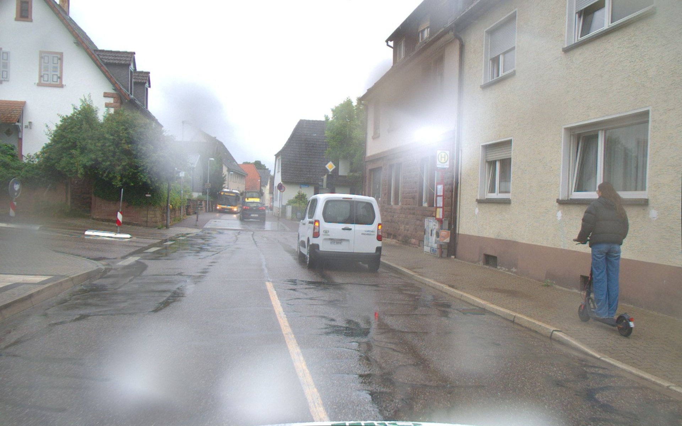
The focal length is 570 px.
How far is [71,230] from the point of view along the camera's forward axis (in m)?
21.5

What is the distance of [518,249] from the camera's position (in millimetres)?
13087

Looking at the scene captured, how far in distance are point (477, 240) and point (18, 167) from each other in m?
21.9

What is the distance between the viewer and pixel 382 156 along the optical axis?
83.1ft

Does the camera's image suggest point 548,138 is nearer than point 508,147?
Yes

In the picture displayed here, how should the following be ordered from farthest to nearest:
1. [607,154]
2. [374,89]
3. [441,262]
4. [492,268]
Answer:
[374,89] → [441,262] → [492,268] → [607,154]

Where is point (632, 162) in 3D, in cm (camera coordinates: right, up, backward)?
(507, 80, -1019)

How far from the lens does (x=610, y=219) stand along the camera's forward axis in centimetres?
732

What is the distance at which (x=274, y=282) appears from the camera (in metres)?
11.1

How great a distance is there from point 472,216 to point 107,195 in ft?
62.5

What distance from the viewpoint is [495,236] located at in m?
14.3

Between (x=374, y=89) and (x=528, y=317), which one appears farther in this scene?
(x=374, y=89)

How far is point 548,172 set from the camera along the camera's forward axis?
12.0 m

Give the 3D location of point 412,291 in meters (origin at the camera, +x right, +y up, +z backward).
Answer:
(1.23, -1.46, -10.66)

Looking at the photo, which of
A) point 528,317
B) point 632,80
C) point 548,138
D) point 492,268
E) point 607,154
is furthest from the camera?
point 492,268

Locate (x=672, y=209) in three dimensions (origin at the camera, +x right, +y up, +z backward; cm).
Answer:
(485, 0, -852)

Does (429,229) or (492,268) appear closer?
(492,268)

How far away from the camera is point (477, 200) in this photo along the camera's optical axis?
15436 mm

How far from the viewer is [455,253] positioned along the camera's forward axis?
16.6 metres

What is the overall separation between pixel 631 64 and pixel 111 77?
83.8 ft

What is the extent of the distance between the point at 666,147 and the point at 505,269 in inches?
222

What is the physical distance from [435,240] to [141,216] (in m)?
16.6

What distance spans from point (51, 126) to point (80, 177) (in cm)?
573
